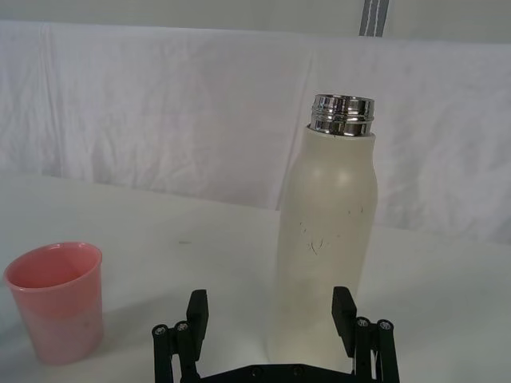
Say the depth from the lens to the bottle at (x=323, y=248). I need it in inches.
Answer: 8.3 in.
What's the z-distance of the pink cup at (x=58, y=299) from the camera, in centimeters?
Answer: 23.1 cm.
